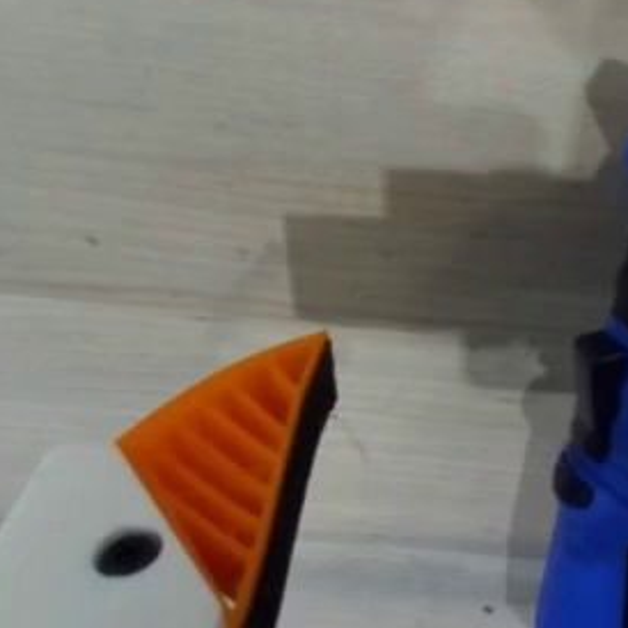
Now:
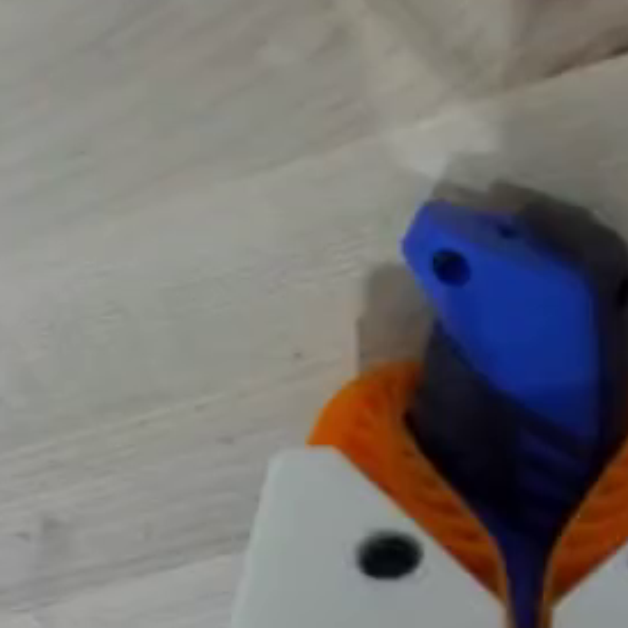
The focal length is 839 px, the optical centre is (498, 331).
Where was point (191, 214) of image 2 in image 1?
[560, 30]
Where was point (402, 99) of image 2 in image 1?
out of view
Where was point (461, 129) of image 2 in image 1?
out of view
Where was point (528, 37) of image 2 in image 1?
out of view
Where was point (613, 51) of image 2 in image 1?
out of view
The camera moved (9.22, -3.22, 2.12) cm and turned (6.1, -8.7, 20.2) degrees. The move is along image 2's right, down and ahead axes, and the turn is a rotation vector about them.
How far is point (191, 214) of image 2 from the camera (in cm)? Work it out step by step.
Same point in image 1: (560, 30)
Lens distortion: small
Without the rotation = (560, 30) rotated by (-6.1, 8.7, -20.2) degrees = (592, 98)
Shift in x = 592 - 191 = 401 px
Pixels from centre = 592 - 498 = 94 px
Depth = (focal length * move right - pixels from centre * move ahead) / shift = (839 * 9.22 - 94 * 2.12) / 401 = (7735.58 - 199.28) / 401 = 7536.3 / 401 = 18.8 cm
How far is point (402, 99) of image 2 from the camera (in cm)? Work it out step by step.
Same point in image 1: out of view, so can't triangulate
Depth ≈ 17.5 cm
